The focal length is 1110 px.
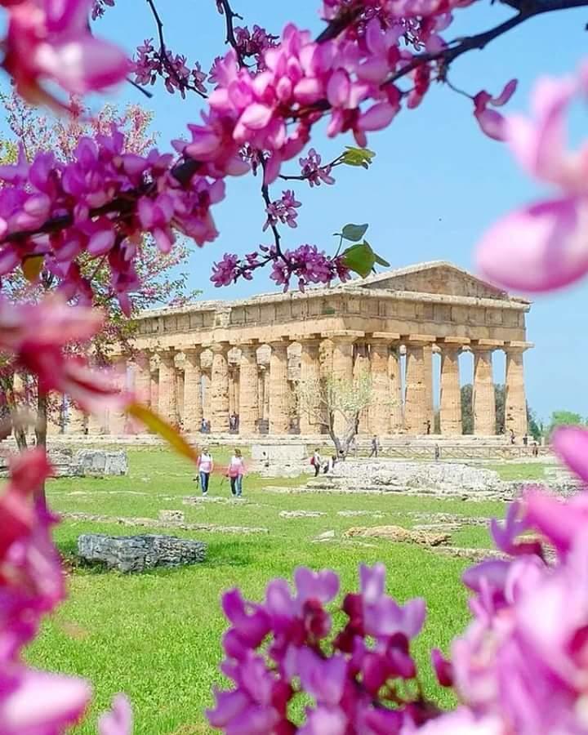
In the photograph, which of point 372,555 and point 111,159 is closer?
point 111,159

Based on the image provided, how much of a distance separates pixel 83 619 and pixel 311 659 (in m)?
9.53

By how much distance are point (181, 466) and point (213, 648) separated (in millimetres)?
33443

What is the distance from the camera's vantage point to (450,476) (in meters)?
29.4

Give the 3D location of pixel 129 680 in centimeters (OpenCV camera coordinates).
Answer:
(-116, 220, 777)

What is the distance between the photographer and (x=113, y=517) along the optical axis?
19438mm

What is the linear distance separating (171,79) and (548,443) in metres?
2.80

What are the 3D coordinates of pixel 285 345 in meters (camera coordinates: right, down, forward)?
(-0.45, -1.14, 58.38)

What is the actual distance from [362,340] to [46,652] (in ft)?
159

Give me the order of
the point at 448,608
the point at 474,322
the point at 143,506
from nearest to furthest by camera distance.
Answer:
the point at 448,608 → the point at 143,506 → the point at 474,322

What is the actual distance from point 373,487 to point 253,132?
2859cm

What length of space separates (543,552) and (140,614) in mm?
9894

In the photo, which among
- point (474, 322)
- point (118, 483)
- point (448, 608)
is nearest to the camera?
point (448, 608)

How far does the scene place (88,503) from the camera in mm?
23297

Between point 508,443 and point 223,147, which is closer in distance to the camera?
point 223,147

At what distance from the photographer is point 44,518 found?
0.78 metres

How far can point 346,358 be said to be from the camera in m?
55.3

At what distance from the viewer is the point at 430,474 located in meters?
29.7

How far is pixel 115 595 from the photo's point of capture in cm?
1170

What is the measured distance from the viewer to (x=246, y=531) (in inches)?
700

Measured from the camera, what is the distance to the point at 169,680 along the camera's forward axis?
25.5 feet

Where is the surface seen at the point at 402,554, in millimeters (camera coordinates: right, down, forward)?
(1429, 2464, 14594)

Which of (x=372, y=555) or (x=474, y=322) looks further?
(x=474, y=322)
